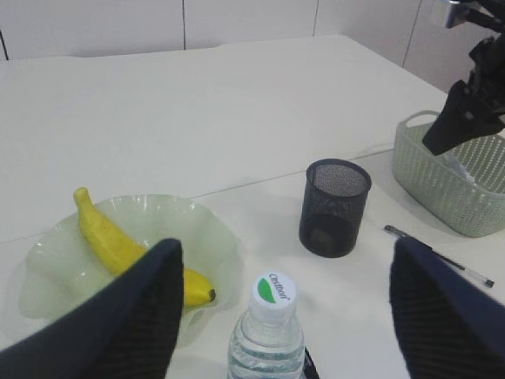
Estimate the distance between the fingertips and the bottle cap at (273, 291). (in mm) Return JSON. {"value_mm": 184}
